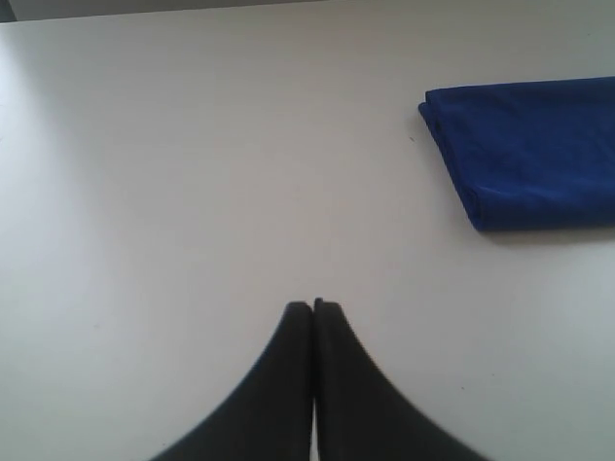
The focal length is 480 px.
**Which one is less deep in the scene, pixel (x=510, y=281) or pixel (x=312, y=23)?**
Pixel (x=510, y=281) is nearer the lens.

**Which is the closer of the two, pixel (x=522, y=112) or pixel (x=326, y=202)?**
Looks like pixel (x=326, y=202).

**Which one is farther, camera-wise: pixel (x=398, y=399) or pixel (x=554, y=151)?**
pixel (x=554, y=151)

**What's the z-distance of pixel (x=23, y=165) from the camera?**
I'd say 38.4 centimetres.

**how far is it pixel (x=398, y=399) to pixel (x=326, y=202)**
They're about 27.3 centimetres apart.

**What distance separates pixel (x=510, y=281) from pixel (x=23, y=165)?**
Around 37.0 centimetres, point to point.

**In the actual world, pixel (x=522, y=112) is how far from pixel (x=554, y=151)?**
Around 5.8 centimetres, point to point.

